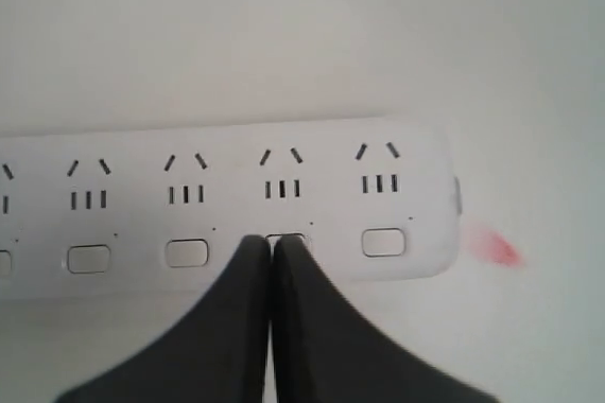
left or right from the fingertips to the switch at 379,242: Right
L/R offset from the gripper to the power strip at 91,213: Left by 3 inches
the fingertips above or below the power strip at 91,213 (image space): Below
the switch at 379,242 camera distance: 9 inches
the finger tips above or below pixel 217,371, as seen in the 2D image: Above
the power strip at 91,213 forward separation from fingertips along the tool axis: 4 inches
